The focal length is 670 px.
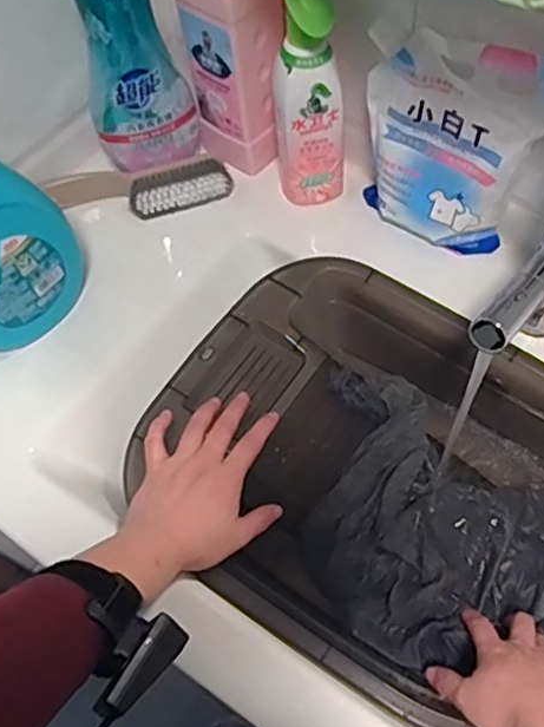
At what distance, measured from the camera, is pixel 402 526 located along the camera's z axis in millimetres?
585

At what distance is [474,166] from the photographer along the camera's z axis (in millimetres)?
597

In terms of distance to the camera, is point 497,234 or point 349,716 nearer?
point 349,716

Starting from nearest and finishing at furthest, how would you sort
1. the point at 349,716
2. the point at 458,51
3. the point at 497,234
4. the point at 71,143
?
the point at 349,716 → the point at 458,51 → the point at 497,234 → the point at 71,143

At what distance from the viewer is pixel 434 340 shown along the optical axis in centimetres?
64.5

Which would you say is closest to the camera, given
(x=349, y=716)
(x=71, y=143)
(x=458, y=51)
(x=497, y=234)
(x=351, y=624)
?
(x=349, y=716)

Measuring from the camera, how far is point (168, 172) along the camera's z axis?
71.7 centimetres

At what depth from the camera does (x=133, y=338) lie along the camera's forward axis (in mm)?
660

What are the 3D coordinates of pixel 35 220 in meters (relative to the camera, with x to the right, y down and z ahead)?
(-0.193, -0.117, 0.592)

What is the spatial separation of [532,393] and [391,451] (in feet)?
0.477

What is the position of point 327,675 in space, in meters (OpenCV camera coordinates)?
(0.043, 0.237, 0.494)

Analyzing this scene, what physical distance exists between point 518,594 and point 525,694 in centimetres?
15.6

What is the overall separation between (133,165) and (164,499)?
36.5cm

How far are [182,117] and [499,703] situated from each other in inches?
23.87

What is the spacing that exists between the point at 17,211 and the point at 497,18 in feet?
1.360

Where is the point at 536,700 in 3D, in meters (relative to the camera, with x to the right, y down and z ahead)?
(0.184, 0.235, 0.435)

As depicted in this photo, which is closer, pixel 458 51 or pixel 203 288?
pixel 458 51

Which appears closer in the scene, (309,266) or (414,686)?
(414,686)

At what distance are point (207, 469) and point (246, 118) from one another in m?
0.362

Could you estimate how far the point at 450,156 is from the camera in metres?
0.609

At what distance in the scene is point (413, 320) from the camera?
0.650 meters

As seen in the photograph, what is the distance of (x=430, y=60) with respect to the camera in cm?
55.7

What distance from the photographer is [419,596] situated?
1.867 ft
